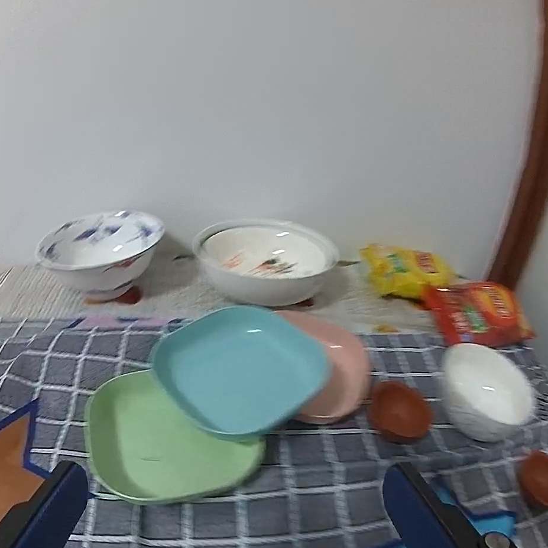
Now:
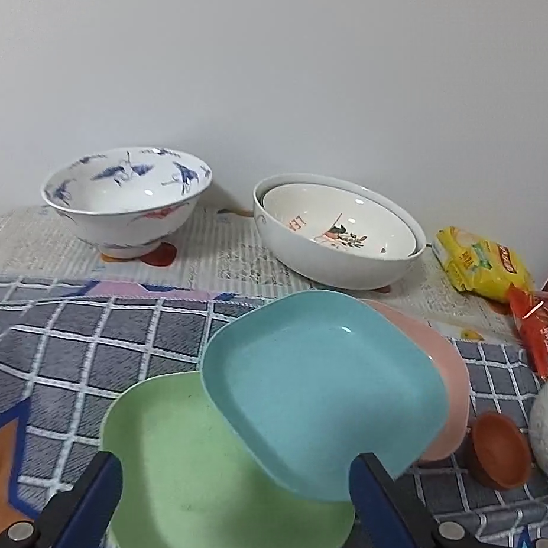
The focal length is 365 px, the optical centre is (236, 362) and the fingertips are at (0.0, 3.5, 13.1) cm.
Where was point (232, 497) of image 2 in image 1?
[178, 449]
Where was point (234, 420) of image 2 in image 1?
[178, 400]
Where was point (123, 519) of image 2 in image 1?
[104, 470]
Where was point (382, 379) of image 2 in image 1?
[282, 362]
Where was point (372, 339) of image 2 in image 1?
[276, 335]
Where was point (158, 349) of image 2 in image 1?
[128, 359]
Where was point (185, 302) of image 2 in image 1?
[146, 326]
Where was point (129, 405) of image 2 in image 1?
[104, 398]
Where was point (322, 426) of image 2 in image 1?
[238, 396]
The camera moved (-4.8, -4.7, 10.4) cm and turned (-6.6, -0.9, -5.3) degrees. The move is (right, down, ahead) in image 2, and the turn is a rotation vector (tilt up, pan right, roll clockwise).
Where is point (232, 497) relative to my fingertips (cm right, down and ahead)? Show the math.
Same point in image 1: (178, 449)
Lens distortion: small
Without the rotation = (178, 449) rotated by (6.6, 0.9, 5.3) degrees = (179, 400)
Disparity in y = 400 - 497 = -97 px
Pixels from centre = 400 - 362 = 38 px
Depth = (focal length × move down - pixels from centre × move ahead) / disparity = (365 × (-4.7) - 38 × 10.4) / (-97) = (-1715.5 - 395.2) / (-97) = -2110.7 / (-97) = 21.8 cm
Right of the camera ≈ -0.3 cm
Down from the camera ≈ 8.5 cm
Offset = (right, down, depth) - fingertips = (-0.3, 8.5, 21.8) - (0.0, 3.5, 13.1) = (-0.3, 5.0, 8.7) cm
Would closing now pinch that exact spot? no
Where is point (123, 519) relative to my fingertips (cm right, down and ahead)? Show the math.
Same point in image 1: (104, 470)
Lens distortion: too large to triangulate
Depth ≈ 18.1 cm
Right of the camera ≈ -6.2 cm
Down from the camera ≈ 8.6 cm
Offset = (right, down, depth) - fingertips = (-6.2, 8.6, 18.1) - (0.0, 3.5, 13.1) = (-6.2, 5.1, 5.0) cm
Would closing now pinch that exact spot? no
